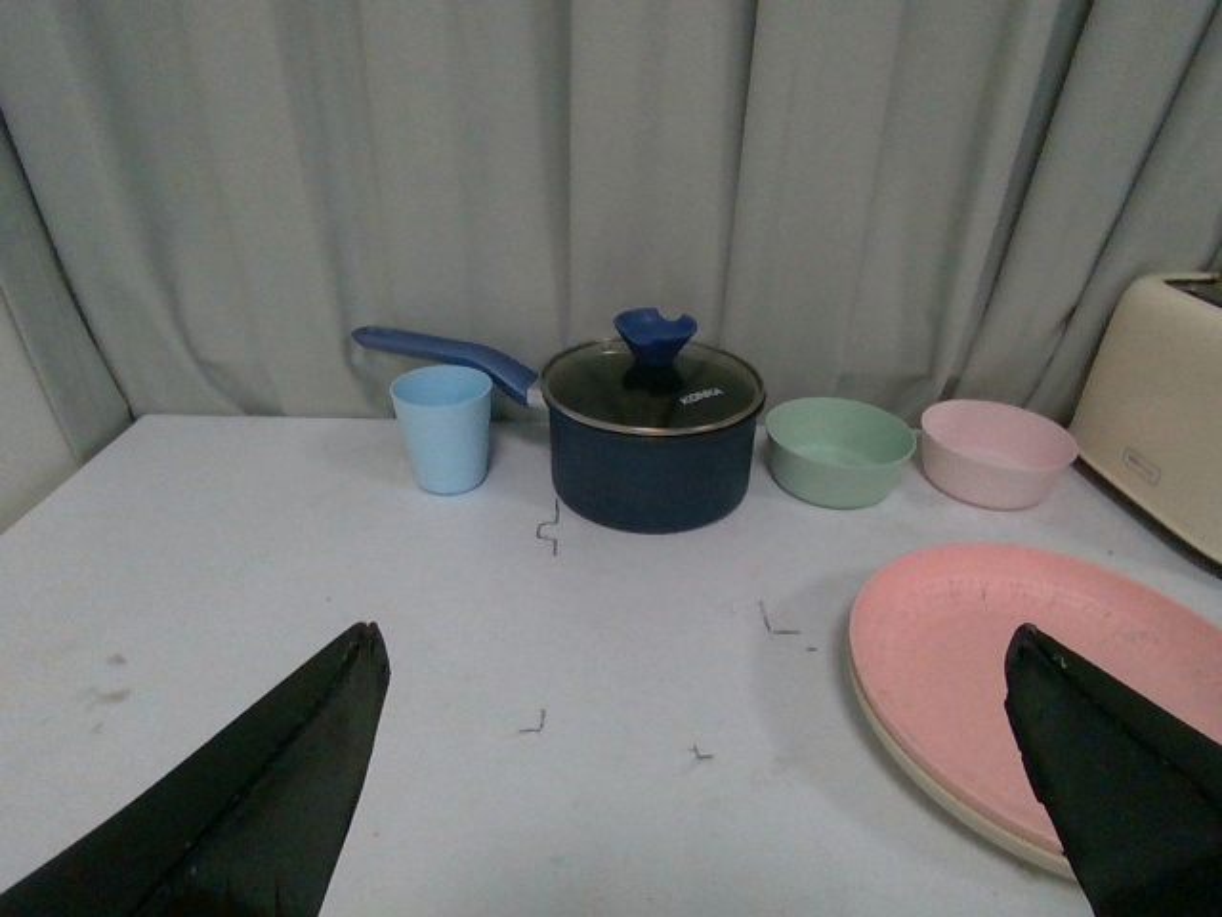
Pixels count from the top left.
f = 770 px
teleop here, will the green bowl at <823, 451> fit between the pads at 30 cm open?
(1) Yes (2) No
1
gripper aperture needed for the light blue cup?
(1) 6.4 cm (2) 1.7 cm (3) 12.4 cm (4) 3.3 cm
1
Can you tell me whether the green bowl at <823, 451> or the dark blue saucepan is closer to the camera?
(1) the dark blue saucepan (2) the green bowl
1
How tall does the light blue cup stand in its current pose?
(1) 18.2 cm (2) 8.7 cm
2
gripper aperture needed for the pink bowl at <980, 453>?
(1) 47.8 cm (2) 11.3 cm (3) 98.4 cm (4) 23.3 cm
2
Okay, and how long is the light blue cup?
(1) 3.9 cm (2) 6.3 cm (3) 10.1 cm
3
